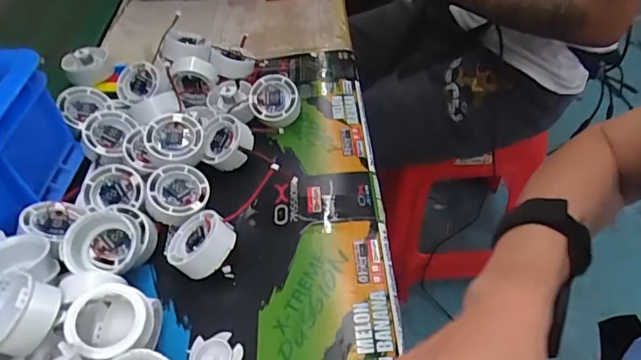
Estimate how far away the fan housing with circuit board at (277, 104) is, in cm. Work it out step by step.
Edge pixels: (274, 74), (274, 127)
Real size ≈ 6.0 cm
Size in the image = 127 - 74 = 53 px
Focal length ≈ 470 px
Depth = focal length × real size / size in the image = 470 × 6.0 / 53 = 53.2 cm
